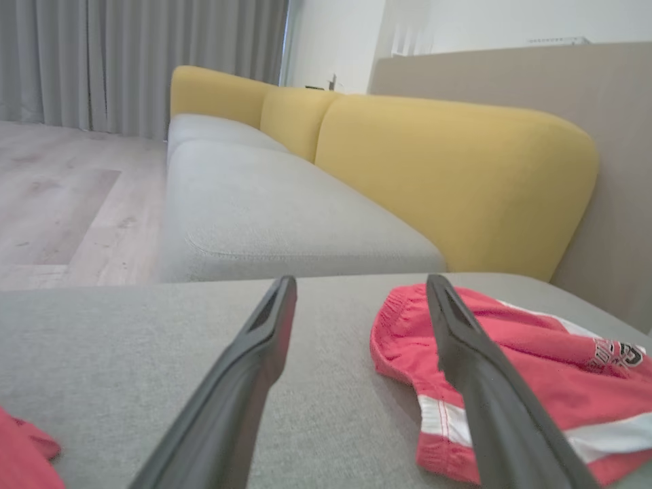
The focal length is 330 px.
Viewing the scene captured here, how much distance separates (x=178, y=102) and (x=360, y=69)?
4.527ft

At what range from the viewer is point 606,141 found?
2.424 ft

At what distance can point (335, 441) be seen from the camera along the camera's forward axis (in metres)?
0.20

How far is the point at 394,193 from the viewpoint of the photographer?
0.99 metres

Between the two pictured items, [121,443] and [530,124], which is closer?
[121,443]

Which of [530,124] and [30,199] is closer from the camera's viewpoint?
[530,124]

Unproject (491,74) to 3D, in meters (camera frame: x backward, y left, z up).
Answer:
(-1.069, -0.551, 0.570)

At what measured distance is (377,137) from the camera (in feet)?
3.65

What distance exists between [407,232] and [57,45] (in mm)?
3332

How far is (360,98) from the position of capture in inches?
52.86

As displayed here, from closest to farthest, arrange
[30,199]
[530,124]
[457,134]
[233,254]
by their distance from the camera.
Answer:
[233,254] < [530,124] < [457,134] < [30,199]

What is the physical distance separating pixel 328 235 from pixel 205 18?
3.20 m

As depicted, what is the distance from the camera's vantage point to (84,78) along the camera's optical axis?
9.260 feet

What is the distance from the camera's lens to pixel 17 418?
17.1 cm

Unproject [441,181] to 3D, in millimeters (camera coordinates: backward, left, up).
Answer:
(-821, -291, 159)

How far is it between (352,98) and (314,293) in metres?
1.22

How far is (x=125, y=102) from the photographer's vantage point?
3.00 meters
